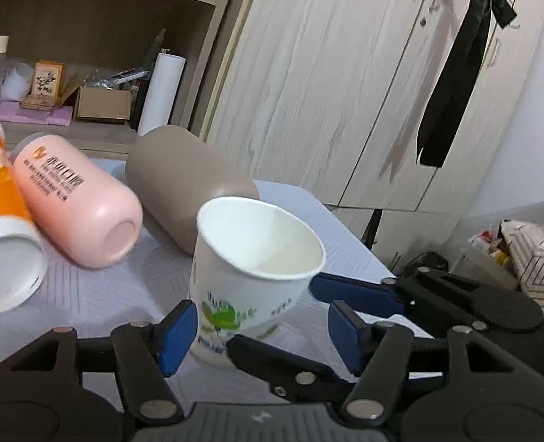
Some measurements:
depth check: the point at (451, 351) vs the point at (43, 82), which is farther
Probably the point at (43, 82).
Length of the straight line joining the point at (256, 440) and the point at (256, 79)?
Close to 62cm.
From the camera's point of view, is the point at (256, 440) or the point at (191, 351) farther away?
The point at (191, 351), it's more distant.
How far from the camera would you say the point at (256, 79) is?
It's 60cm away.
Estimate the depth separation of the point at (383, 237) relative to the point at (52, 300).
Roughly 90cm.
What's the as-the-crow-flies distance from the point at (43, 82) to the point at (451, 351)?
The distance is about 84cm.
